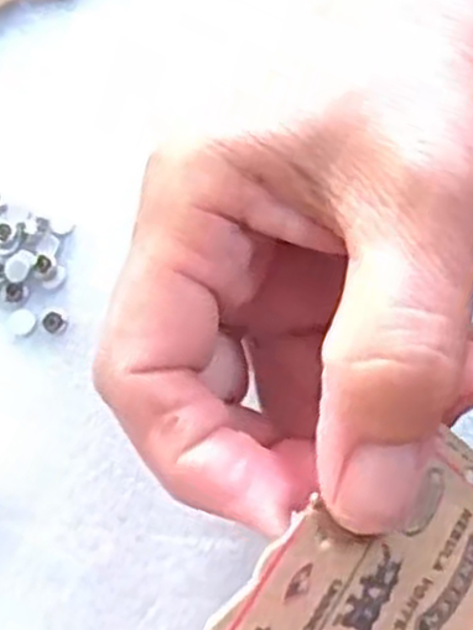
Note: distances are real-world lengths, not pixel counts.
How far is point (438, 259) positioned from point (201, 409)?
53mm

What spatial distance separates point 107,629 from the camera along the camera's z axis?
0.819ft

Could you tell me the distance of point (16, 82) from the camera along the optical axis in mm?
269

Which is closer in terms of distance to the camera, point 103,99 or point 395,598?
point 395,598

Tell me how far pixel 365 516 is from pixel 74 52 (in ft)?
0.531

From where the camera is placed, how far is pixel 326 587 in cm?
17.2

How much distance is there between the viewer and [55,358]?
25.9 centimetres

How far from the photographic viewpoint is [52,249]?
260mm

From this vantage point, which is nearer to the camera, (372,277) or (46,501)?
(372,277)

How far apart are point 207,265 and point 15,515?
0.111m

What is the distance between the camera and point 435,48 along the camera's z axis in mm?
171

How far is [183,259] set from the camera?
0.581 feet

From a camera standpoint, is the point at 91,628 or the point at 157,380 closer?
the point at 157,380

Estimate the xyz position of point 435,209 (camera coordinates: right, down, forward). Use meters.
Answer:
(0.034, -0.018, 0.162)

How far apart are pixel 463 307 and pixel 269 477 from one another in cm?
4.8

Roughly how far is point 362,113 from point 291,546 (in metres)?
0.078

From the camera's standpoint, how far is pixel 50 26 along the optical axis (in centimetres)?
26.9

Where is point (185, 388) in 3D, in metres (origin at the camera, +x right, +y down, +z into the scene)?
(-0.009, 0.013, 0.180)

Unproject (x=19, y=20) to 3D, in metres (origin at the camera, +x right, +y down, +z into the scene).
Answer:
(-0.062, -0.084, 0.271)

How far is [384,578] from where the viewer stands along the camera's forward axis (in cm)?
17.6

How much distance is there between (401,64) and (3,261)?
0.133 m
